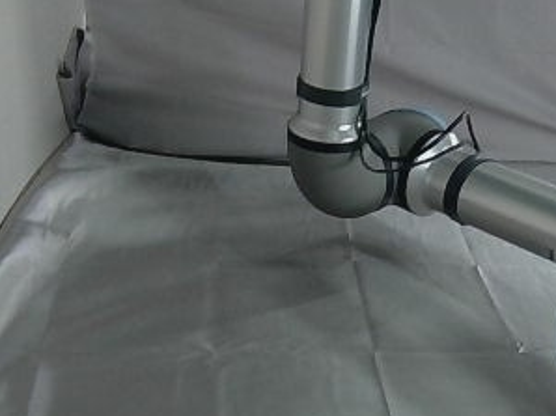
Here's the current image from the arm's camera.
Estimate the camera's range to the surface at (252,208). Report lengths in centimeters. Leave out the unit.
129.9
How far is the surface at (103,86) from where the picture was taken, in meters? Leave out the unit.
1.475
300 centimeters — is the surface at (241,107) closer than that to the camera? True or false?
True
